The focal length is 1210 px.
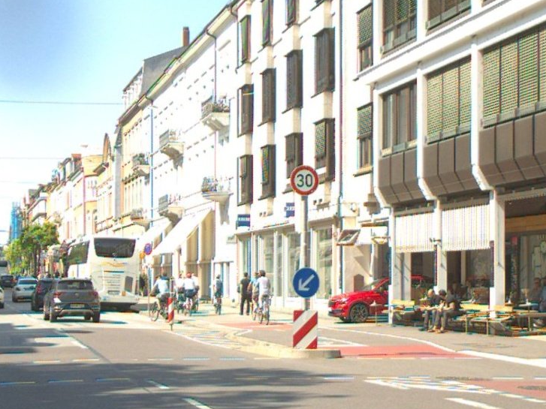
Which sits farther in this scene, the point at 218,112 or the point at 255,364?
the point at 218,112

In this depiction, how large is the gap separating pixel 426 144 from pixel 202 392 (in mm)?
21893

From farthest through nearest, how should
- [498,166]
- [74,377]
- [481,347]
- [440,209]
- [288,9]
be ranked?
[288,9], [440,209], [498,166], [481,347], [74,377]

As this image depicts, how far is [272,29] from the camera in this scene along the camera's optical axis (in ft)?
181

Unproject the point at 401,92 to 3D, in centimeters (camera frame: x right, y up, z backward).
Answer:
(420, 349, -4010)

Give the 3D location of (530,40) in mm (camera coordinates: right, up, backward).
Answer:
(6325, 3834, -30212)

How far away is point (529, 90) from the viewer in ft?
99.0

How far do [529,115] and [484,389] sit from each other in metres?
14.8

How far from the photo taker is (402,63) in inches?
1475

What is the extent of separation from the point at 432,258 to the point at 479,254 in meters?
4.53

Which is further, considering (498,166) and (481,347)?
(498,166)

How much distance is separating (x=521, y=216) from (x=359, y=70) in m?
10.3

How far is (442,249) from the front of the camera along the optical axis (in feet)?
120

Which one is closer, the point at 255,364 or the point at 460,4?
the point at 255,364

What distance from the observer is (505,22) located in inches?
1225

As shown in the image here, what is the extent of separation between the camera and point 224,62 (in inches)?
2579

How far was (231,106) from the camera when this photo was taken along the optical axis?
63827 mm

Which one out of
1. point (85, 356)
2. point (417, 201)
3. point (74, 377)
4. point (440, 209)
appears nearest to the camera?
point (74, 377)

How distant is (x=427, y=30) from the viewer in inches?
1448

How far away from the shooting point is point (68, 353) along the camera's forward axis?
80.6 feet

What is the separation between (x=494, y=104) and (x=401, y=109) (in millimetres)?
8097

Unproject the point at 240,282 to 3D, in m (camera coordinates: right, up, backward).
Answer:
(-1.47, -3.39, -54.96)

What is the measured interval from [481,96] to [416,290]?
9500mm
